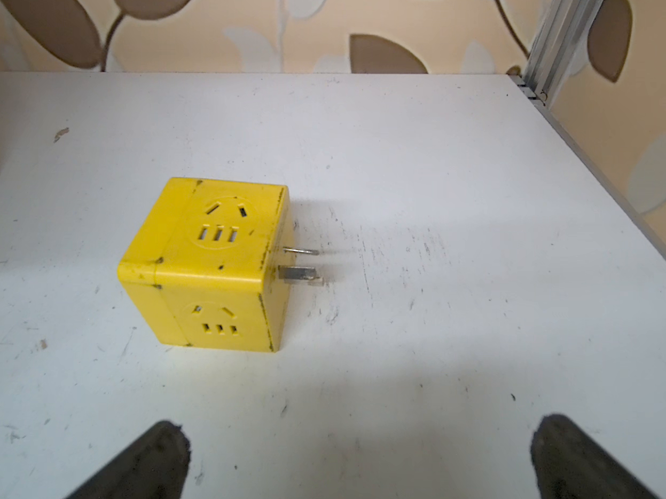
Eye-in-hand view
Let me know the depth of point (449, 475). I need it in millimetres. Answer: 153
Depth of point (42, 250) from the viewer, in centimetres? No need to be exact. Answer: 23
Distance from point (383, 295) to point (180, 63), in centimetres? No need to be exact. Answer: 35
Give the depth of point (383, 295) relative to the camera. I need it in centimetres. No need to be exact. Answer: 21
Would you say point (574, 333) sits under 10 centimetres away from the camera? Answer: No
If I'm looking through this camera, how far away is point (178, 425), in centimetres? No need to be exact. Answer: 17
